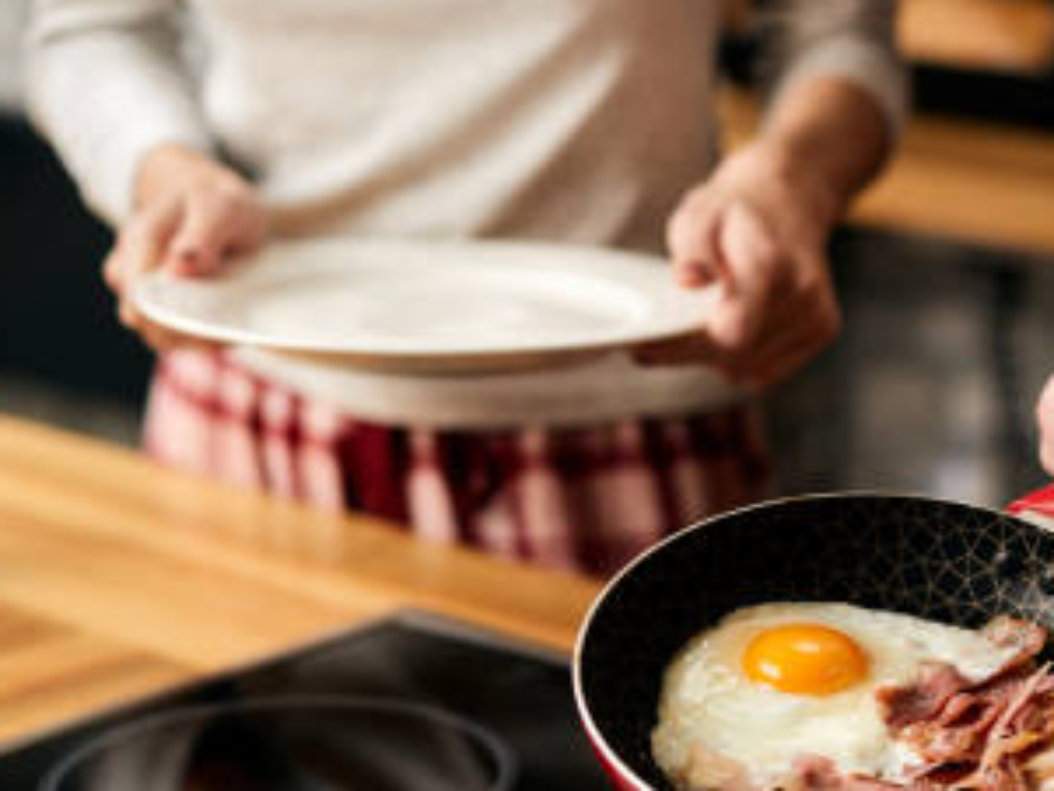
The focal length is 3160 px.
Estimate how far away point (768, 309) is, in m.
1.365
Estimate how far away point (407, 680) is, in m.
1.246
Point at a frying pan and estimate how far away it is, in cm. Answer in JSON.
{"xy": [887, 579], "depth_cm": 113.9}
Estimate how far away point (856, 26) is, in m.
1.539
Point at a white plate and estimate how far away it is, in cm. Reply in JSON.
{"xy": [428, 302], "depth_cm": 140.6}
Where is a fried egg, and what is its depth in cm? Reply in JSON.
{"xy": [803, 687], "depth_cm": 108.5}
